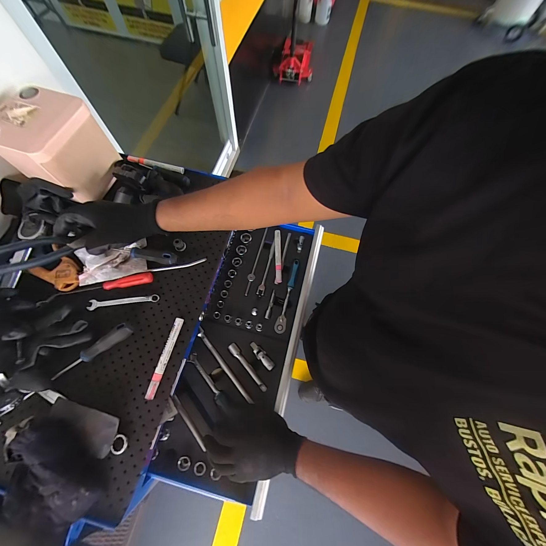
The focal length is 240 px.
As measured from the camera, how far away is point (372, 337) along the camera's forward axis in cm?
30.3

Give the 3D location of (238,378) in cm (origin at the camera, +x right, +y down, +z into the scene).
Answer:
(-7.5, 22.7, 51.7)

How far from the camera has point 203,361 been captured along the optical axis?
1.737 feet

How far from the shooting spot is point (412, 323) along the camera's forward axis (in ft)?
0.765

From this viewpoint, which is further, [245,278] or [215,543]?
[215,543]

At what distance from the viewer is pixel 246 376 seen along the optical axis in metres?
0.519

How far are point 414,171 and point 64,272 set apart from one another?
2.054 feet

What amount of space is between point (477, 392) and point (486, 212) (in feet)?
0.450

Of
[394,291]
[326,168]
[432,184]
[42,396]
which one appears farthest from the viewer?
[42,396]

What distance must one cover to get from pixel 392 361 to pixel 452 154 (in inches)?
8.23

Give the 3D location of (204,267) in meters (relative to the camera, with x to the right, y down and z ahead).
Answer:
(-0.148, -0.012, 0.515)

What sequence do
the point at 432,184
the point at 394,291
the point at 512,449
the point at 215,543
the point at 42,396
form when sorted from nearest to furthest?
the point at 512,449 → the point at 432,184 → the point at 394,291 → the point at 42,396 → the point at 215,543

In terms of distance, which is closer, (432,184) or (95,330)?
(432,184)

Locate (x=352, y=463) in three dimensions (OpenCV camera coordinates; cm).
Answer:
(12.5, 29.9, 37.6)

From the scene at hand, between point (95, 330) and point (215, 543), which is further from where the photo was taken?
point (215, 543)

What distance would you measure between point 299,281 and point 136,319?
1.200 ft

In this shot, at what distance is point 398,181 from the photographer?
23.9 cm

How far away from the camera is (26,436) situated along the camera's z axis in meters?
0.361

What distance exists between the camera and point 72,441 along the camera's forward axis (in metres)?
0.384

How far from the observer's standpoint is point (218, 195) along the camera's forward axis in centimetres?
38.8

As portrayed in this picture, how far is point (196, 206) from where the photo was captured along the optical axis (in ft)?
1.268

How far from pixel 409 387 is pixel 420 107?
278 millimetres

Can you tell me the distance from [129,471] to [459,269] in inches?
21.31
